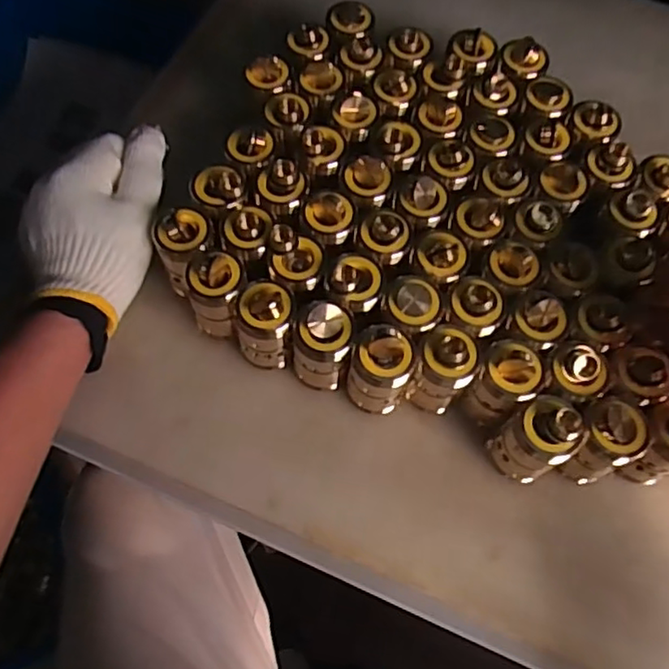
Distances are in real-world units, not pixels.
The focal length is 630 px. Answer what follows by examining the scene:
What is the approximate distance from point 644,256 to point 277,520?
0.950ft

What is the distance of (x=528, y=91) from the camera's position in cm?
46.9

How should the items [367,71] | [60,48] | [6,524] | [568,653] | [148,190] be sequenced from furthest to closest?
1. [60,48]
2. [367,71]
3. [148,190]
4. [568,653]
5. [6,524]

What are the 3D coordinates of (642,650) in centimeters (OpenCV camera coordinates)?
(18.1, 18.6, 37.0)

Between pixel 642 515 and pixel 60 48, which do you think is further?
pixel 60 48

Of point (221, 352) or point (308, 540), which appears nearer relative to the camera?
point (308, 540)

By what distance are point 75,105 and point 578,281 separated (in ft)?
2.500

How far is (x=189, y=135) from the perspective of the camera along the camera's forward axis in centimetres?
51.6

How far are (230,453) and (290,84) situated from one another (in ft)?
0.894

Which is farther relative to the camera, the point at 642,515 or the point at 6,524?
the point at 642,515

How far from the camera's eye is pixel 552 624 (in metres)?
0.373

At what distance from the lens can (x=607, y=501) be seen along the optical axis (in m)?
0.408

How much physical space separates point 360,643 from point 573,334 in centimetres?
65.9

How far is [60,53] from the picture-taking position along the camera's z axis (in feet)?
2.818

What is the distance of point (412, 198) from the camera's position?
0.419 metres

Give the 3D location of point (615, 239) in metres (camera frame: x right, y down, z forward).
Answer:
(0.184, -0.062, 0.416)

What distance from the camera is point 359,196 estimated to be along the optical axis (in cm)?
42.9

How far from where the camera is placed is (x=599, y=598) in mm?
376

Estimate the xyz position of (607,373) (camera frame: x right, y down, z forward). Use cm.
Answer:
(16.5, 2.4, 38.4)

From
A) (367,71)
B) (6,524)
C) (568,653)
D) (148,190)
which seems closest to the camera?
(6,524)

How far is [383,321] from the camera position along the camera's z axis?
400mm

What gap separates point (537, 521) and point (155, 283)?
0.985ft

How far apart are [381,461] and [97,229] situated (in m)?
0.234
